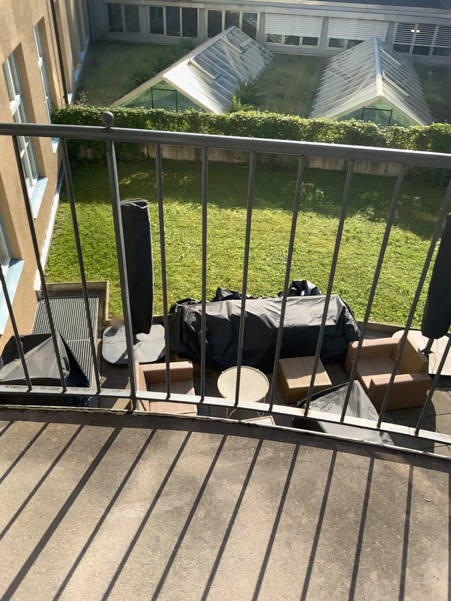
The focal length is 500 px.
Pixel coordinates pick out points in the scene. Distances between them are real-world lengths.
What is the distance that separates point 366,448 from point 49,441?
1.10m

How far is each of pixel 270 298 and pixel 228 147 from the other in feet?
1.79

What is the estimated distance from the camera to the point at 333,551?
1459mm

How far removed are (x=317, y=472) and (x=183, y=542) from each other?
0.49 metres

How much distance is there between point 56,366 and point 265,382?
75cm

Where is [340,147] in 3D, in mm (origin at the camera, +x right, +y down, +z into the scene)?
(288, -382, 1271)

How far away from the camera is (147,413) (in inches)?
72.3

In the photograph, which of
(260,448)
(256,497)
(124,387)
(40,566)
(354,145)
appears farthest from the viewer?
(124,387)

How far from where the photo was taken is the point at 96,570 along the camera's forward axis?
1.39 m

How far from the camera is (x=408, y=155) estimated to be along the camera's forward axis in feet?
4.10

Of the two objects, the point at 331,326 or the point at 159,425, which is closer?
the point at 331,326

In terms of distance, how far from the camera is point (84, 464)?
65.3 inches

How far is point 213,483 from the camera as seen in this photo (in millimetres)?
1624

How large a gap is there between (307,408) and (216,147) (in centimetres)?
101

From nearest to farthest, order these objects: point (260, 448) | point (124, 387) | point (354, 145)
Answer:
1. point (354, 145)
2. point (260, 448)
3. point (124, 387)

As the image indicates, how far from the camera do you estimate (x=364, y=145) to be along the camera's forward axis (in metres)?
1.29

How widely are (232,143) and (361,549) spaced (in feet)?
3.98

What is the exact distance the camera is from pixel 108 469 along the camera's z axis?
1648 mm

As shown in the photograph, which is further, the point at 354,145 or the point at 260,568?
the point at 260,568

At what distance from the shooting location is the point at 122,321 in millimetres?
1674

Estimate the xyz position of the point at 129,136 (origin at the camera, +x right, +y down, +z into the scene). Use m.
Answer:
(-0.26, -0.44, 1.35)

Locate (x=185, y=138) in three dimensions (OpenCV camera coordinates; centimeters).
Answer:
(-11, -42, 132)
